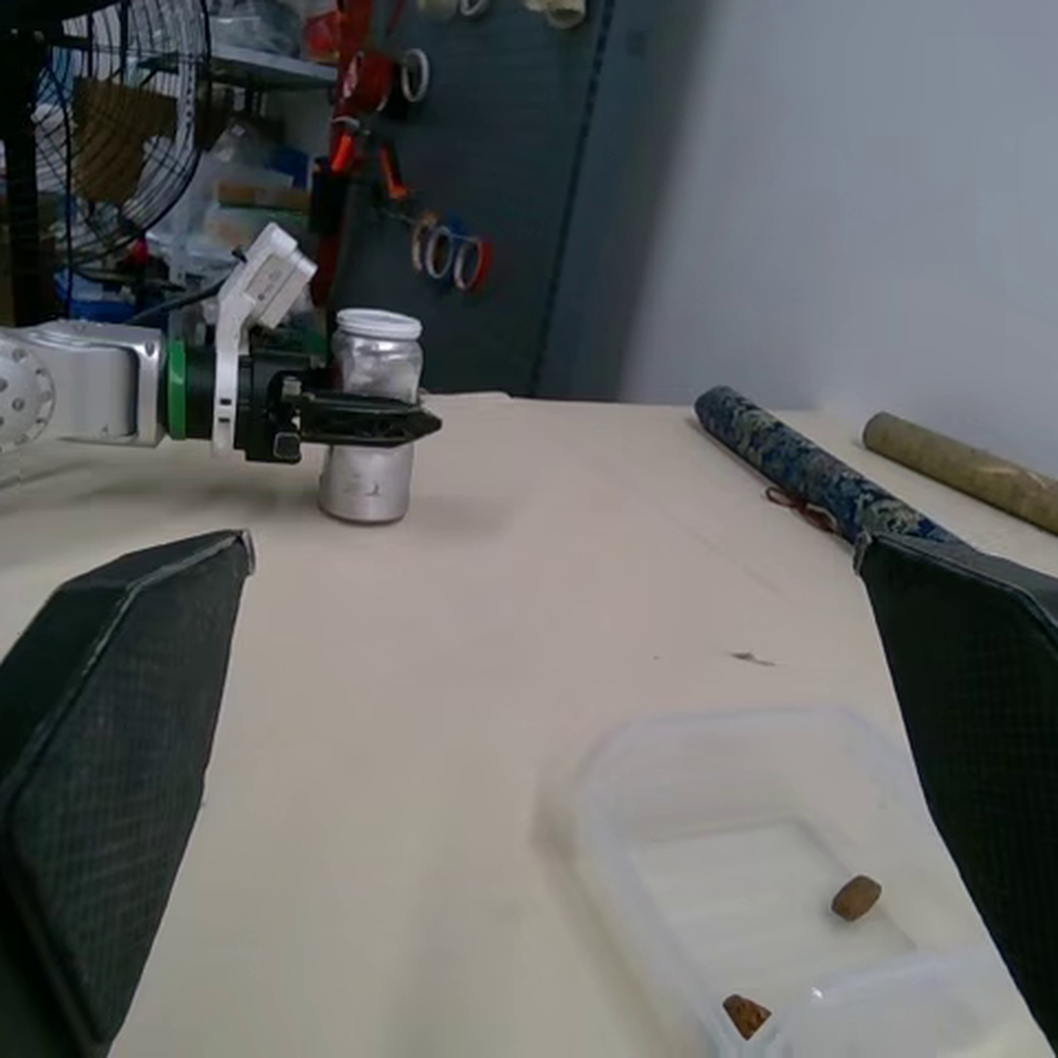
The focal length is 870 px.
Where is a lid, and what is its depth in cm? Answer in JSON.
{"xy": [360, 320], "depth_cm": 45.5}
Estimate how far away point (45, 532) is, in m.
0.434
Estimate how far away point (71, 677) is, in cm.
6.3
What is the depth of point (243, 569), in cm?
10.2
